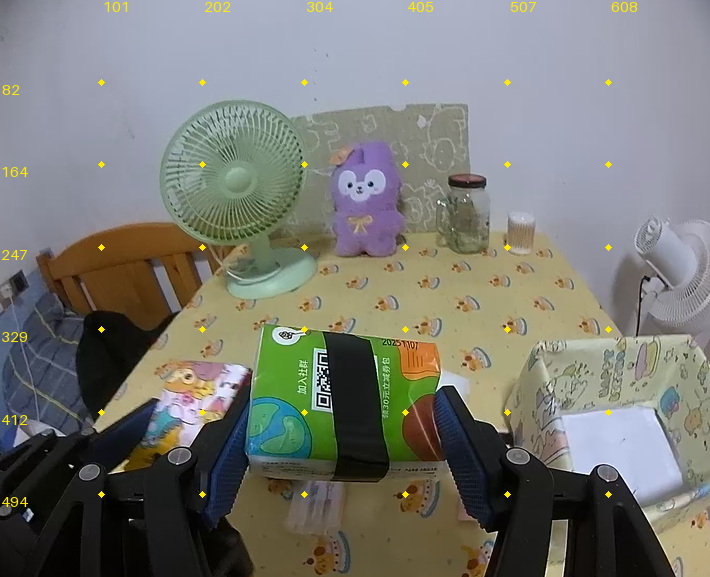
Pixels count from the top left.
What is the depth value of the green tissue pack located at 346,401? I'd estimate 10.3 cm.
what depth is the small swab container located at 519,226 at The small swab container located at 519,226 sits about 54.4 cm away.
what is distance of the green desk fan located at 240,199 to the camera Estimated at 41.7 cm.
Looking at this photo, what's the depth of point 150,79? It's 55.3 cm away.
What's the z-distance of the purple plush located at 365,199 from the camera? It's 58.1 cm away.
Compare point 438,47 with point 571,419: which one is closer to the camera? Point 571,419 is closer.
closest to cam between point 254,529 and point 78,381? Point 254,529 is in front.
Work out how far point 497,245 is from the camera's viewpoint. Close to 61.3 cm.
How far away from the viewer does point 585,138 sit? I'd estimate 52.8 cm.
